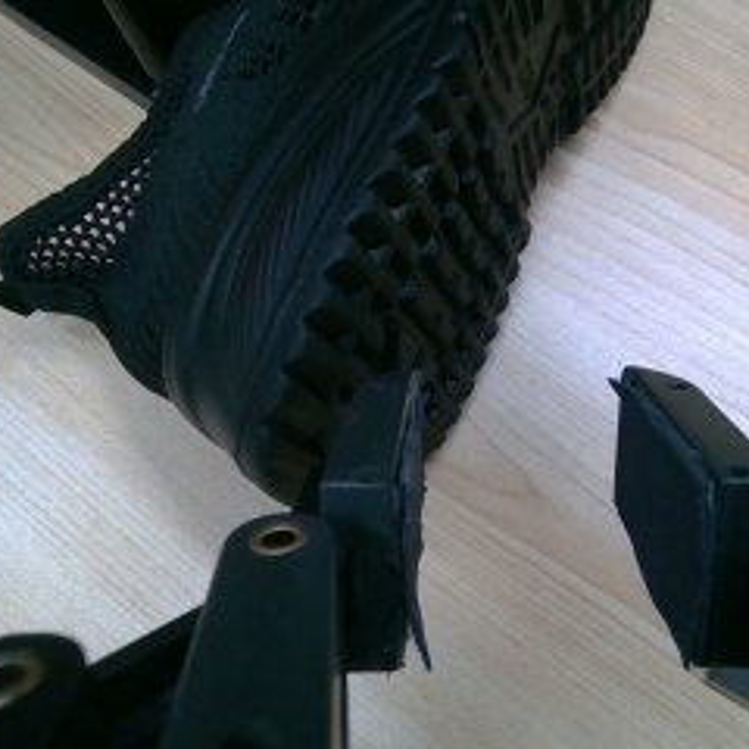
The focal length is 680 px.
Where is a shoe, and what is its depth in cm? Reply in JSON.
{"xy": [329, 163], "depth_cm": 12.9}
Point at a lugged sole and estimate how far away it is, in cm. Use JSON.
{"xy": [360, 269], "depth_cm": 12.4}
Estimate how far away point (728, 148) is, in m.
0.229
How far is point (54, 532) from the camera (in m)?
0.188
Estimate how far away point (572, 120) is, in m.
0.207
